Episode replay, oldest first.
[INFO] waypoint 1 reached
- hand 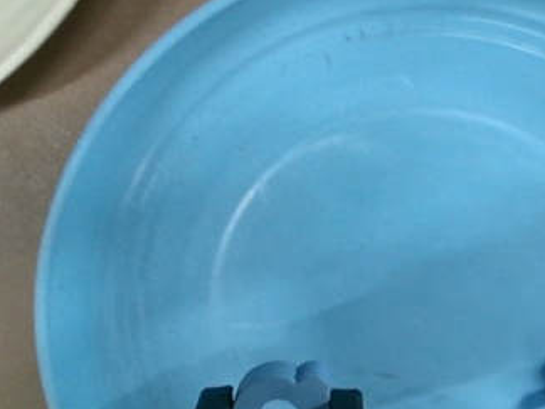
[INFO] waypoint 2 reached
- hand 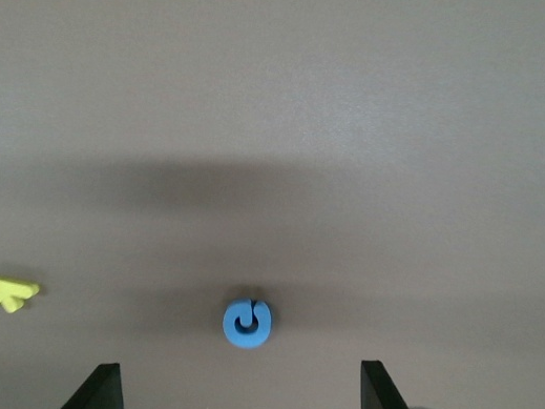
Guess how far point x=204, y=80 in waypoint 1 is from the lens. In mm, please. 163 mm
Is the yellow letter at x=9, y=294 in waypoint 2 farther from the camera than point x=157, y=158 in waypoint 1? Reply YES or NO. YES
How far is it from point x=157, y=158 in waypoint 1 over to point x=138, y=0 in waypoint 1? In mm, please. 43 mm
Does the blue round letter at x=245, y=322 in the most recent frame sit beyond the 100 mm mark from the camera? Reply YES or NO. YES
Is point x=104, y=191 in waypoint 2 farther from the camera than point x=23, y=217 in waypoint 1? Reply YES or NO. YES
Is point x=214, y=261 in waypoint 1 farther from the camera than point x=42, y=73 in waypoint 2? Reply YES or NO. NO
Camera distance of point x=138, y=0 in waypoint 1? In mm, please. 176 mm
